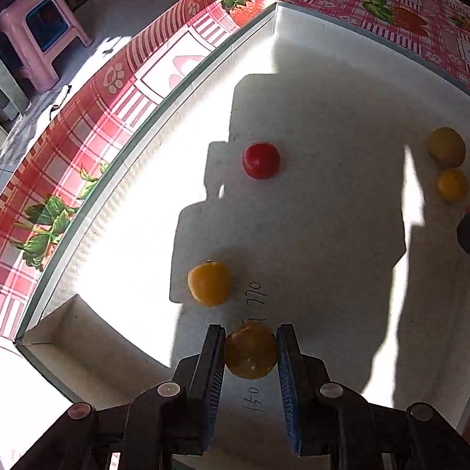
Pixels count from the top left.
the yellow fruit at pixel 209,284 span across (centimetres) ... 2
depth reading for the yellow fruit at pixel 209,284 (centimetres) ... 13
the white tray at pixel 345,40 / the greenish-yellow fruit at pixel 447,146 distance (centimetres) ... 12
the orange fruit at pixel 251,350 depth estimate (centimetres) ... 11
sensor-to-white tray distance (centimetres) ... 18
